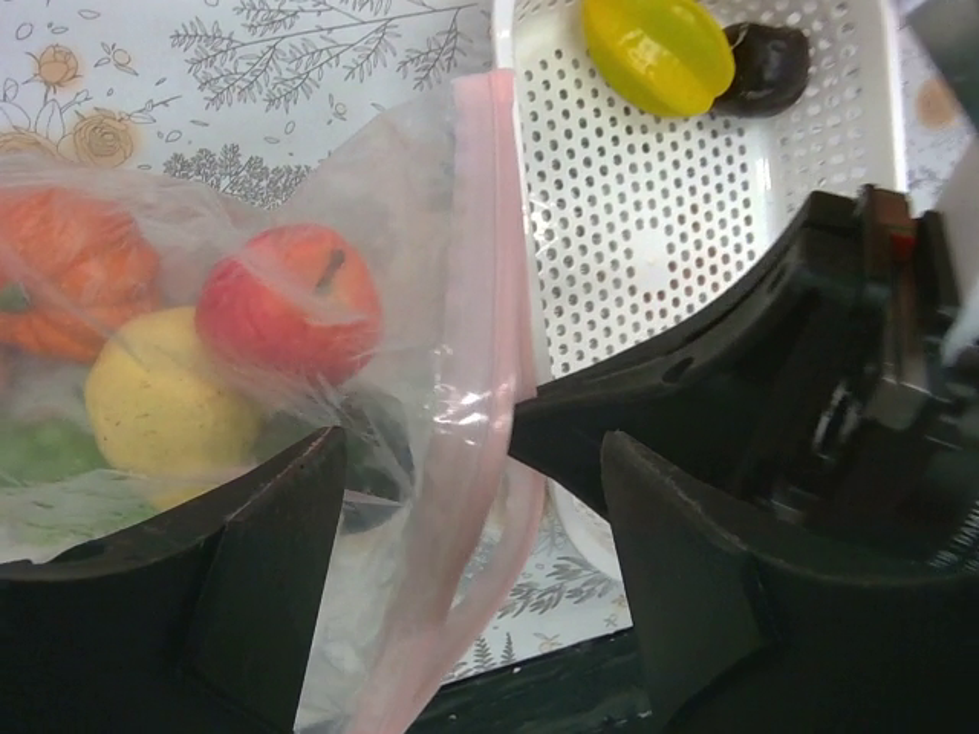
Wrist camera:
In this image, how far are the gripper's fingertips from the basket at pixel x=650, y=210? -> The fingertips are 29.2 cm from the basket at pixel x=650, y=210.
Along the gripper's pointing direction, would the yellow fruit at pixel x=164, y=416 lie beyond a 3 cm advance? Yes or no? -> Yes.
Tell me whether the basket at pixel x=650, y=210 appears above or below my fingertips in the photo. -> The basket at pixel x=650, y=210 appears above the fingertips in the photo.
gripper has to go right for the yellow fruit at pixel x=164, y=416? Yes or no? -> No.
